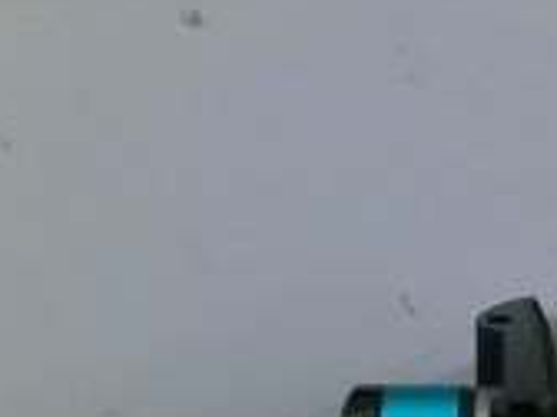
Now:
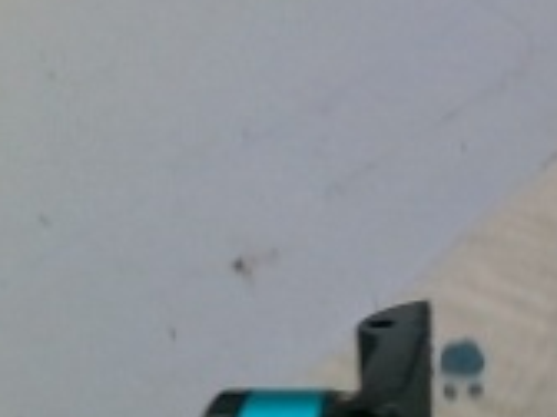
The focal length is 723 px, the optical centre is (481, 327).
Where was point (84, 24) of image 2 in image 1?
[446, 11]
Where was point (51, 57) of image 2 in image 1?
[409, 51]
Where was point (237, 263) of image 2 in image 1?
out of view
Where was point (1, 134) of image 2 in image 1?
[354, 154]
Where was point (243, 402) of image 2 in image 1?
on the gripper
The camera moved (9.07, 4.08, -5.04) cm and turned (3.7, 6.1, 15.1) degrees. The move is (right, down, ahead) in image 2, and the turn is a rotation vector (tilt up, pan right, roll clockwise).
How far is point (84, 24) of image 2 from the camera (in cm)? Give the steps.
Same point in image 1: (446, 11)
Lens distortion: small
Without the rotation = (446, 11) rotated by (-3.7, -6.1, -15.1) degrees = (296, 90)
Shift in x = 296 - 84 = 212 px
Pixels from centre = 296 - 481 = -185 px
Depth = (focal length * move right - pixels from centre * move ahead) / shift = (723 * 9.07 - (-185) * (-5.04)) / 212 = (6557.61 - 932.4) / 212 = 5625.21 / 212 = 26.5 cm
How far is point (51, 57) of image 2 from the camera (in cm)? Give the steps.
Same point in image 1: (409, 51)
Lens distortion: small
Without the rotation = (409, 51) rotated by (-3.7, -6.1, -15.1) degrees = (269, 136)
Shift in x = 269 - 51 = 218 px
Pixels from centre = 269 - 481 = -212 px
Depth = (focal length * move right - pixels from centre * move ahead) / shift = (723 * 9.07 - (-212) * (-5.04)) / 218 = (6557.61 - 1068.48) / 218 = 5489.13 / 218 = 25.2 cm
